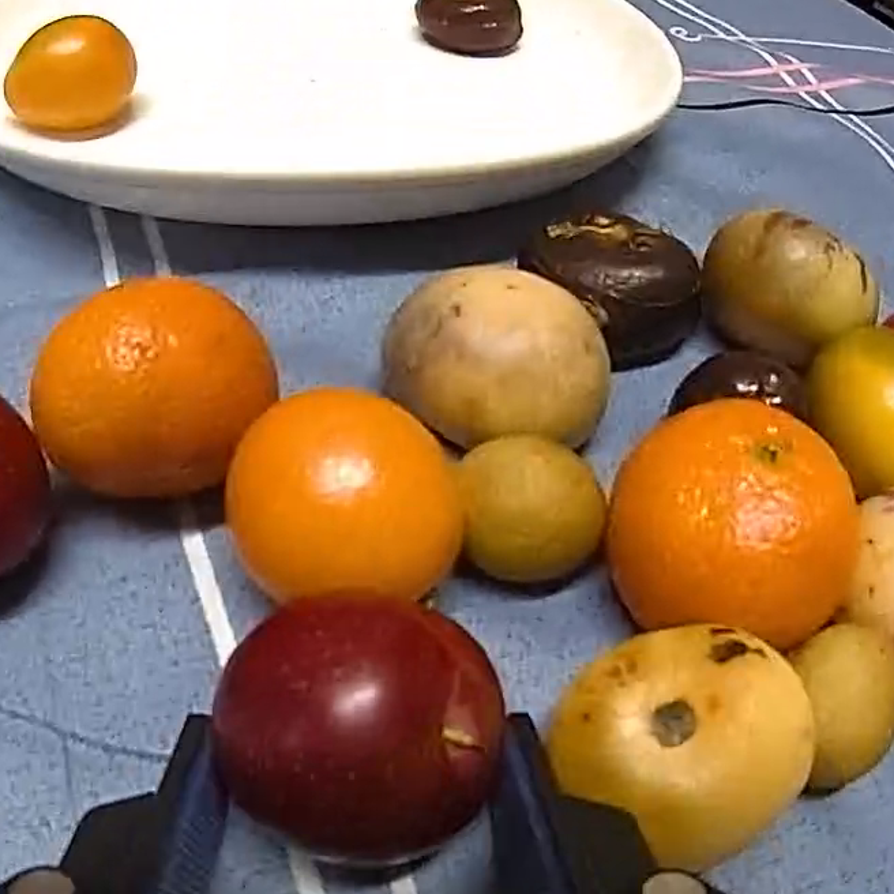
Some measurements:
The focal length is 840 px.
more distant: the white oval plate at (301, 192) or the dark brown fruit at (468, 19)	The dark brown fruit.
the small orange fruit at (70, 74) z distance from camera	0.216 m.
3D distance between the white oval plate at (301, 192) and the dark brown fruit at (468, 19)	0.157 m.
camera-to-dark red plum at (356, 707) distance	0.097 m.
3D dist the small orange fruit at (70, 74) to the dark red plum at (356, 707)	0.214 m.
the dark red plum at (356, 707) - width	0.037 m.
